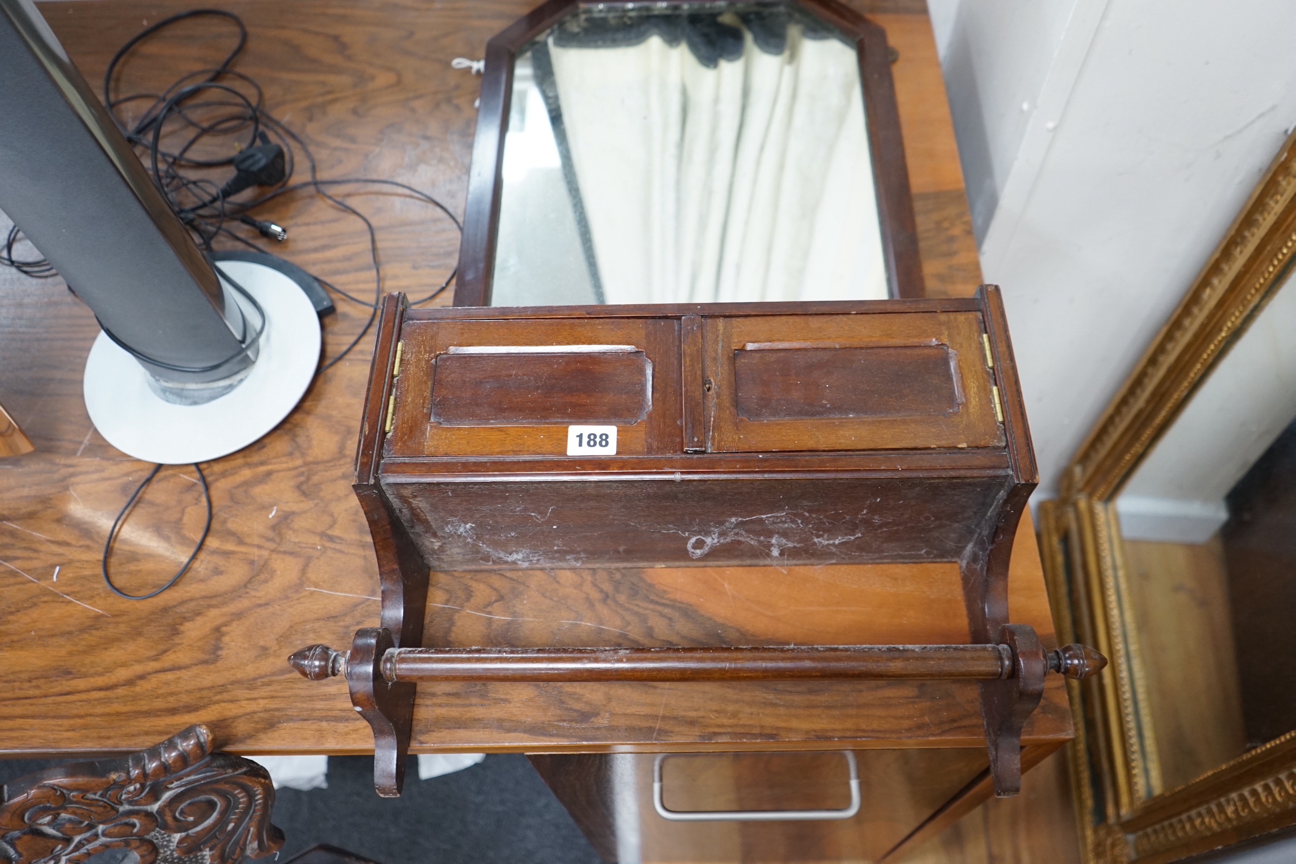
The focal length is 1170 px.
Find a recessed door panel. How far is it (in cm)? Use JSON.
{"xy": [534, 385], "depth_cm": 88.3}
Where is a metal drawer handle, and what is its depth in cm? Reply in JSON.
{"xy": [753, 812], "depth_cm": 112.5}
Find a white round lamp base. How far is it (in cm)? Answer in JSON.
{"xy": [223, 414], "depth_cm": 105.6}
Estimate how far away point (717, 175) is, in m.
1.111
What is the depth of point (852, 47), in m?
1.172
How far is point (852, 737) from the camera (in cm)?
91.7
